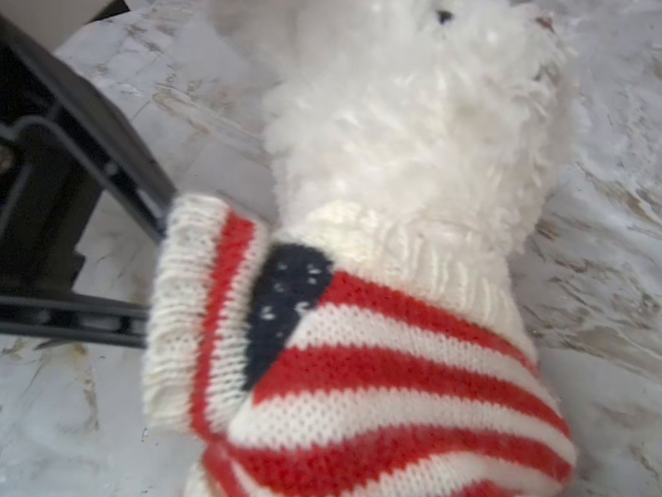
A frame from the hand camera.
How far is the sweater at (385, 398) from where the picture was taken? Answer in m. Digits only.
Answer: 0.102
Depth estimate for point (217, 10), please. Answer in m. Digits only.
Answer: 0.166
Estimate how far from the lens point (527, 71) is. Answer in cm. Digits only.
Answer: 14.8
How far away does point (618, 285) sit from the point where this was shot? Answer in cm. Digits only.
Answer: 25.2
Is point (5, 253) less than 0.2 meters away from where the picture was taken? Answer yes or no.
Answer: yes
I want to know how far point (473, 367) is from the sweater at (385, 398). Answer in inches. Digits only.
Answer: 1.2
